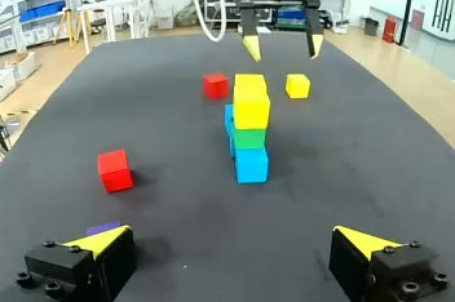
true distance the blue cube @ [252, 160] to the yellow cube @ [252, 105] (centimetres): 5.8
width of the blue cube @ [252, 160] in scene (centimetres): 3.2
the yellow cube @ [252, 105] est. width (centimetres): 3.1
